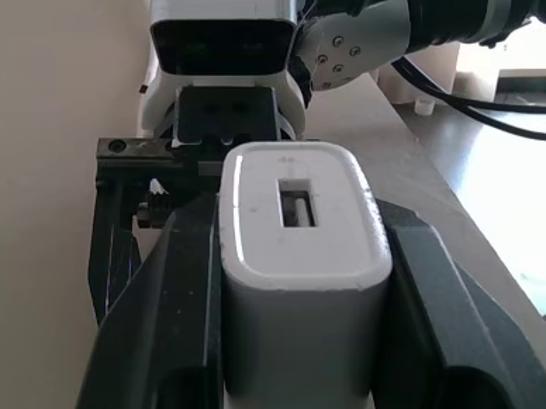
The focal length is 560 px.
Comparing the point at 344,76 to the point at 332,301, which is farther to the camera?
the point at 344,76

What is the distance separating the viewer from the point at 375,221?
79 millimetres

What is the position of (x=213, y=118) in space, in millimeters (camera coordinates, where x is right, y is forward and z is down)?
(-22, 199, -31)

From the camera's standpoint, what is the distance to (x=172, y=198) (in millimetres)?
209

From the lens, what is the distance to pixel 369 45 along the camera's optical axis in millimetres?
284

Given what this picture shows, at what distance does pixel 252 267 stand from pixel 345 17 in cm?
22.4

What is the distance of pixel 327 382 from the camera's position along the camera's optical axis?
8.1 cm

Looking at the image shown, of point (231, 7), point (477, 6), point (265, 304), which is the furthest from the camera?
point (477, 6)

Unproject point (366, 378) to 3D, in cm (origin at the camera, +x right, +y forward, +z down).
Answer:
(1.3, 8.3, 2.5)

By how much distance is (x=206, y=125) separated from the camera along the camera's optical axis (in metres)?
0.196

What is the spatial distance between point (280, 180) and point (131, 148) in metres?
0.130

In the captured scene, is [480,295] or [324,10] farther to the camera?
[324,10]

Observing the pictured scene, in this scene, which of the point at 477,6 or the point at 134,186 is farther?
the point at 477,6

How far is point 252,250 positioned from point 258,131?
0.127m

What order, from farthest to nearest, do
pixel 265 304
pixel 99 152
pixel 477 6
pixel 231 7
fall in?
pixel 477 6 → pixel 99 152 → pixel 231 7 → pixel 265 304

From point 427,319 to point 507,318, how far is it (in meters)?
0.010

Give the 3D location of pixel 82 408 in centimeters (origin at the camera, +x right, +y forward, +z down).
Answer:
(-2.0, 5.9, 2.2)

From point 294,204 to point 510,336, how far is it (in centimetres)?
3.3

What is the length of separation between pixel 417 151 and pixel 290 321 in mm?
263

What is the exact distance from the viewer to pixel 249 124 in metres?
0.198

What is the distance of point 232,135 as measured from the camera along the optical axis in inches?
7.66

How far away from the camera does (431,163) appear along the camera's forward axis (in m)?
0.309

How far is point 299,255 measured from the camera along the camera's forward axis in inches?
2.88
